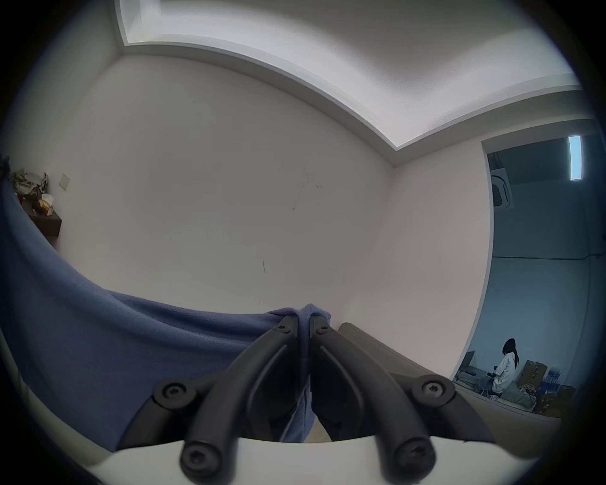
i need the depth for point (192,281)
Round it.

Depth: 34 inches.

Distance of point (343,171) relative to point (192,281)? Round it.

Roughly 48 inches in a straight line.

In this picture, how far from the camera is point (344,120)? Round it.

The depth is 46 inches.

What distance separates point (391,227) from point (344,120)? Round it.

About 36 inches.

